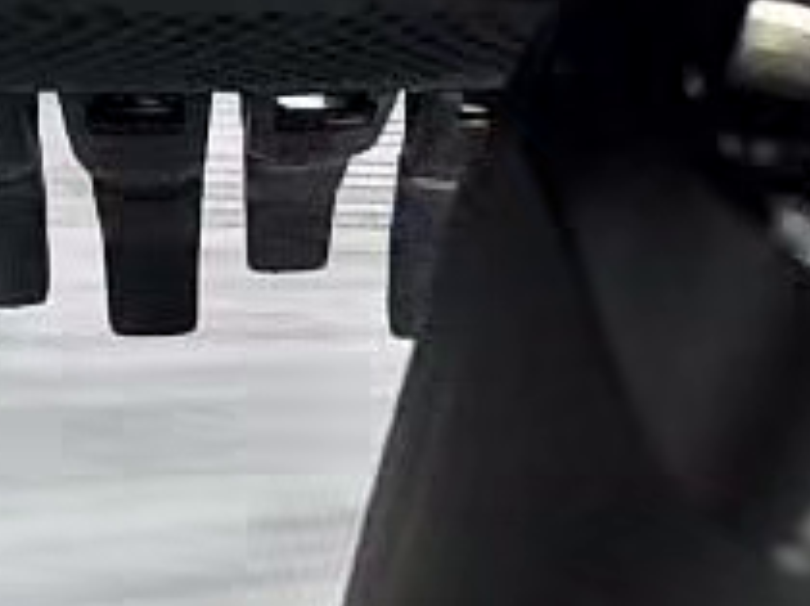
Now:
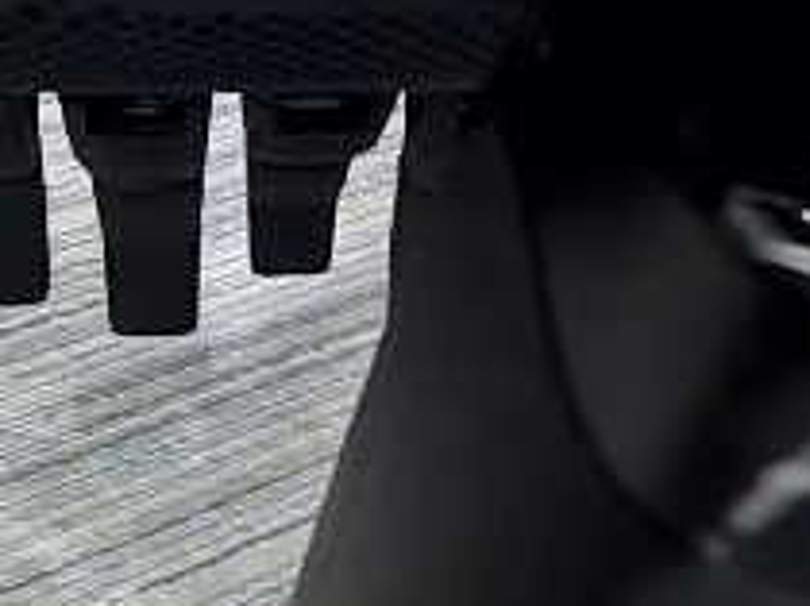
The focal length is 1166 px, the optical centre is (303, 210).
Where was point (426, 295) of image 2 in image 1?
on the gripper
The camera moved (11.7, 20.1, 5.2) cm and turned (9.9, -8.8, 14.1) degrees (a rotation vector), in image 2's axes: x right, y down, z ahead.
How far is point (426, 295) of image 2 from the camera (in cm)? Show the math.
Same point in image 1: it moves with the camera, so can't triangulate
Depth ≈ 7.8 cm
